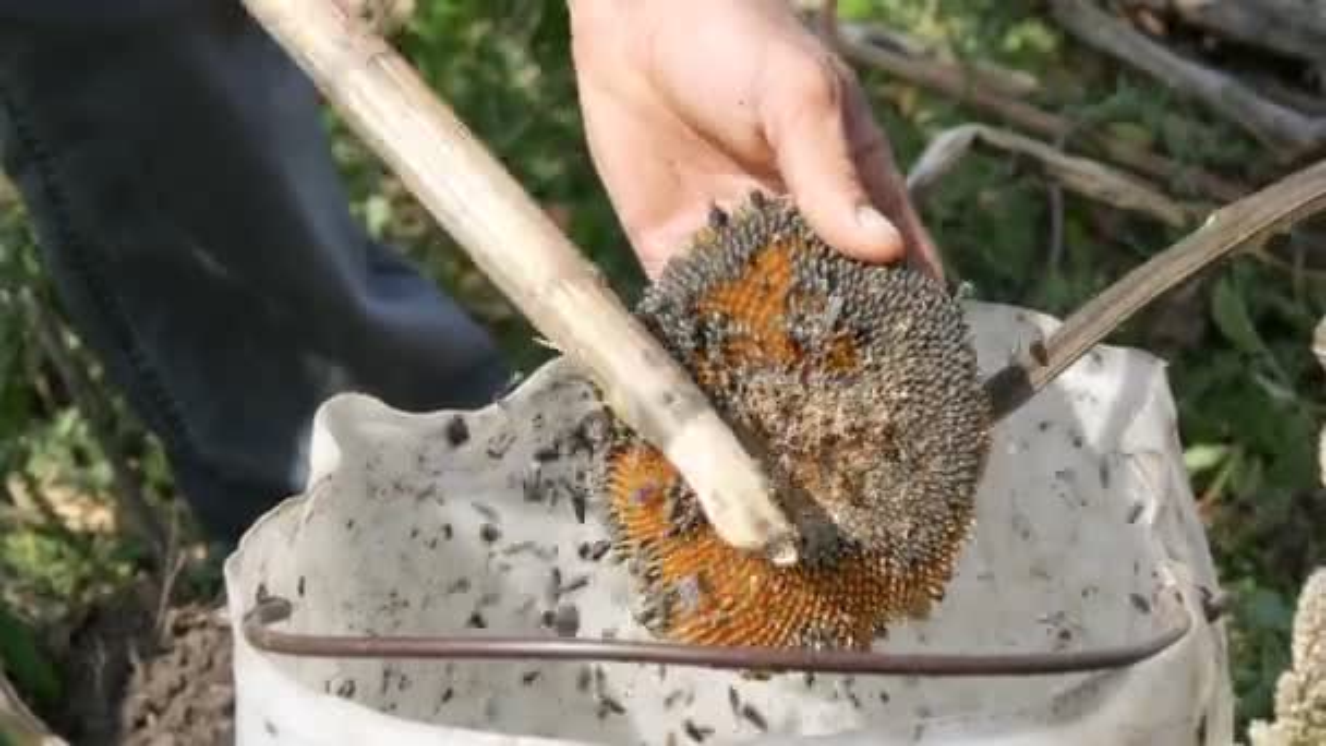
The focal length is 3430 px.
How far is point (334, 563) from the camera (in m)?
1.249
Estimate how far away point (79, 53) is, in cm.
152.3
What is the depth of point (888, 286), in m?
1.138
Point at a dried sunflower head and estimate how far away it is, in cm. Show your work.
Pixel: (814, 435)
Edges: (792, 644), (797, 212)
Span in pixels = √((797 - 792)² + (644 - 212)²) = 432 px
Actual span ≈ 14.1 cm
Distance = focal length × actual span / span in pixels = 3430 × 14.1 / 432 = 112.0 cm
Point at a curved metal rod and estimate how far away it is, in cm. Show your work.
Pixel: (688, 657)
Edges: (243, 631), (1220, 614)
Span in pixels = √((1220 - 243)² + (631 - 614)²) = 977 px
Actual span ≈ 29.8 cm
Distance = focal length × actual span / span in pixels = 3430 × 29.8 / 977 = 104.6 cm
